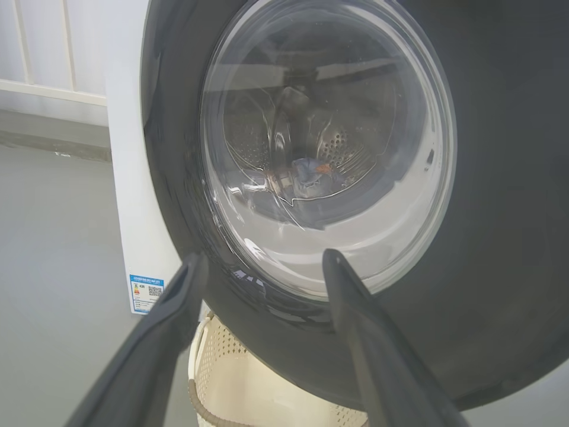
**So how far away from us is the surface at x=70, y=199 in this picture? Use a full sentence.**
The estimated depth of the surface at x=70, y=199 from the camera is 87.7 centimetres.

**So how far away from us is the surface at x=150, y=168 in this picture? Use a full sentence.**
The estimated depth of the surface at x=150, y=168 from the camera is 39.9 centimetres.

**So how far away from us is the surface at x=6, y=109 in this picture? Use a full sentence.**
The estimated depth of the surface at x=6, y=109 from the camera is 107.4 centimetres.

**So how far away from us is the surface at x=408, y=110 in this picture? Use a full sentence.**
The estimated depth of the surface at x=408, y=110 from the camera is 39.8 centimetres.

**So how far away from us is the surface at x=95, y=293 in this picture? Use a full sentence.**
The estimated depth of the surface at x=95, y=293 from the camera is 62.2 centimetres.

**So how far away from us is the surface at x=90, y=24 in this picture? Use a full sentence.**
The estimated depth of the surface at x=90, y=24 from the camera is 86.3 centimetres.

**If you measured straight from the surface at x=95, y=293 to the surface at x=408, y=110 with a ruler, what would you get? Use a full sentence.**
The segment joining the surface at x=95, y=293 and the surface at x=408, y=110 has a length of 71.0 centimetres.

